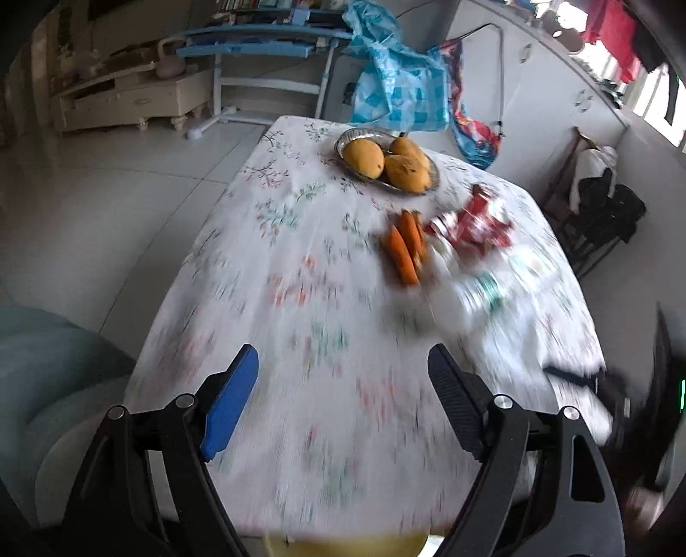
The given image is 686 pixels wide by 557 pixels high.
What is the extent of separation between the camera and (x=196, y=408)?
0.223ft

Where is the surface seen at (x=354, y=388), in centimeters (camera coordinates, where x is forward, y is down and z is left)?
(16.7, 7.4, -0.9)

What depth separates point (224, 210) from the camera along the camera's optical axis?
0.23m

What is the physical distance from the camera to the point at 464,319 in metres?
0.19

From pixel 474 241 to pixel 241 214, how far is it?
24.6 cm

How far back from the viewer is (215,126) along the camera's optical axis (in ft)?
3.84

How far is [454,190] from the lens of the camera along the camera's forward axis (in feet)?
1.16

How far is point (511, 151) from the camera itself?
1.07m

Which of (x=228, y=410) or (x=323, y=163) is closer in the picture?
(x=228, y=410)

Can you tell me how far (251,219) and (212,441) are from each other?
0.20 m

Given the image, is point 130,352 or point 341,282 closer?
point 341,282

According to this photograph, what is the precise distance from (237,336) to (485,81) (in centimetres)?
136.0

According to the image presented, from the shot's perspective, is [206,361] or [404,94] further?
[404,94]

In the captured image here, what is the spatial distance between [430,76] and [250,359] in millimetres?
1235

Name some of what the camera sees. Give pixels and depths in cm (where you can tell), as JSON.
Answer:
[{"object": "yellow basin", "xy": [352, 546]}, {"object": "dark chair", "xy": [600, 214]}, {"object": "teal seat", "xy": [43, 364]}, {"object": "blue checked bag", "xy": [399, 94], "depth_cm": 88.6}, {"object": "blue desk", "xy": [257, 47]}]

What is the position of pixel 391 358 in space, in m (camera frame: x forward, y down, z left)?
(0.186, 0.059, -0.037)

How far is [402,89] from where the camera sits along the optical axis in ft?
2.87

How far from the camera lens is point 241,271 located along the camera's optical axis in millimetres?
197
